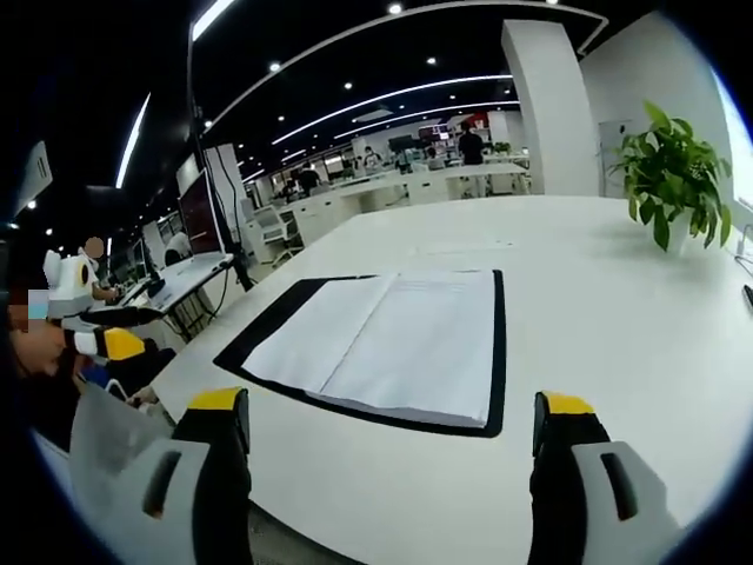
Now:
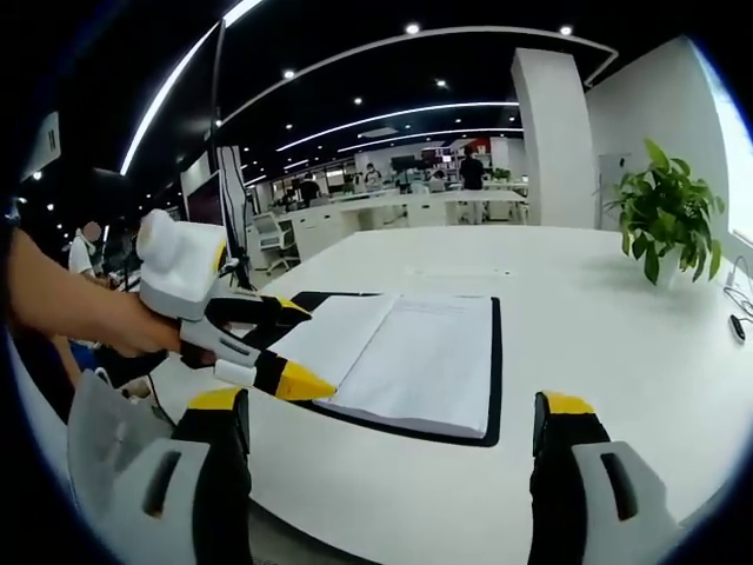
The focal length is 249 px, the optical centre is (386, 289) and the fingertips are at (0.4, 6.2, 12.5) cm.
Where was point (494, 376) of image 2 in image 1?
[497, 355]
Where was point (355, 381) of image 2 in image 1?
[349, 370]
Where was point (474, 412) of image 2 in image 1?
[473, 400]
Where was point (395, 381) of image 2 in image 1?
[390, 368]
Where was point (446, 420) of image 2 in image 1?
[442, 409]
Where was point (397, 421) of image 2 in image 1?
[391, 412]
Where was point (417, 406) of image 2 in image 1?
[411, 394]
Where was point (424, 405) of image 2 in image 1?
[418, 393]
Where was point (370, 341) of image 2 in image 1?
[364, 326]
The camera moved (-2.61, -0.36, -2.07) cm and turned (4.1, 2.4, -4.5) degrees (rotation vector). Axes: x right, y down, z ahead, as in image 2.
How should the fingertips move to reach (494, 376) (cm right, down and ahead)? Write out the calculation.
Same point in image 1: (497, 355)
Lens distortion: too large to triangulate
Depth by eye ~ 28.4 cm
Right of the camera ~ 13.9 cm
Down from the camera ~ 11.1 cm
From the fingertips = (right, down, depth) - fingertips = (13.9, 11.1, 28.4) - (0.4, 6.2, 12.5) = (13.5, 4.9, 15.9) cm
Between the fingers? no
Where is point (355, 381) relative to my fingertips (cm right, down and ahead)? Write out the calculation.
Same point in image 1: (349, 370)
Lens distortion: small
Without the rotation = (349, 370) rotated by (-4.1, -2.4, 4.5) degrees = (330, 387)
Shift in x = 330 - 355 = -25 px
Pixels from centre = 330 - 386 = -56 px
Depth = (focal length * move right - pixels from centre * move ahead) / shift = (249 * (-2.61) - (-56) * (-2.07)) / (-25) = (-649.89 - 115.92) / (-25) = -765.81 / (-25) = 30.6 cm
Right of the camera ~ -4.0 cm
Down from the camera ~ 12.0 cm
From the fingertips = (right, down, depth) - fingertips = (-4.0, 12.0, 30.6) - (0.4, 6.2, 12.5) = (-4.4, 5.8, 18.1) cm
Between the fingers? no
